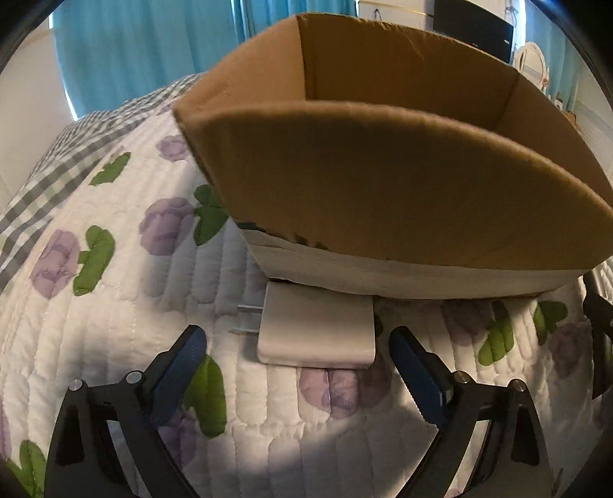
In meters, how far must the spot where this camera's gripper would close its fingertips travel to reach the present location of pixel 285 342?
0.037

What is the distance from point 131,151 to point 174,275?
0.137 meters

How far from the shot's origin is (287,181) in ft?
0.150

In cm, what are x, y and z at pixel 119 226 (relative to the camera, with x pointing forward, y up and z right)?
(11.6, 2.2, -11.1)

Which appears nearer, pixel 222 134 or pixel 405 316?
pixel 222 134

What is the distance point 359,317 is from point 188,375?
0.254 feet

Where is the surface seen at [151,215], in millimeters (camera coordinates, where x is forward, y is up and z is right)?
(128, 30, -93)

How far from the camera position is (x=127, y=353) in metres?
0.087

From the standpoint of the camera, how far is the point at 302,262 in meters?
0.081

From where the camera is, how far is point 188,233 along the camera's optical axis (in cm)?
12.7

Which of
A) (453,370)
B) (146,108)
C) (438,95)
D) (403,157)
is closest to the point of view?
(403,157)

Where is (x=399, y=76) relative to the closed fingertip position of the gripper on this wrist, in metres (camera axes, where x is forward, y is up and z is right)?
(0.009, 0.193, 0.087)

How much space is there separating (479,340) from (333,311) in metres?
0.095

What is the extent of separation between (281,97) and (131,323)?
0.132 meters

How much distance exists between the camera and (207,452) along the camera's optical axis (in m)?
0.075

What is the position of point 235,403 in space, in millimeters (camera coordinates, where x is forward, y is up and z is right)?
(90, -64, -28)

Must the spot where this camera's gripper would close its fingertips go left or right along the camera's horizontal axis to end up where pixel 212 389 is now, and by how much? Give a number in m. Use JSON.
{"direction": "left", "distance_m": 0.038}

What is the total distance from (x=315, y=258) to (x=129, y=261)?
10.5 cm

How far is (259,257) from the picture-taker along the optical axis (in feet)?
0.279

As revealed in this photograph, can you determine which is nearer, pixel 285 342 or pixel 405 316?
pixel 285 342

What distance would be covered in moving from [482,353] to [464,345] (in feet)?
0.053

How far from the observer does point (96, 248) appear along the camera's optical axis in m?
0.101

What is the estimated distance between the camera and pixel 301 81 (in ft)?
0.459

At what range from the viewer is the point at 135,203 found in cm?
12.9

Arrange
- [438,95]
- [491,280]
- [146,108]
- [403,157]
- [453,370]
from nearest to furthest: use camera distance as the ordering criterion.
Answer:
[403,157] < [491,280] < [453,370] < [438,95] < [146,108]

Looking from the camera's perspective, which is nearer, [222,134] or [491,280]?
[222,134]

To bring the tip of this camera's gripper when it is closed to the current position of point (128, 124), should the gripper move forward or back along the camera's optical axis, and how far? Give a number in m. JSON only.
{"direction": "forward", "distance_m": 0.041}
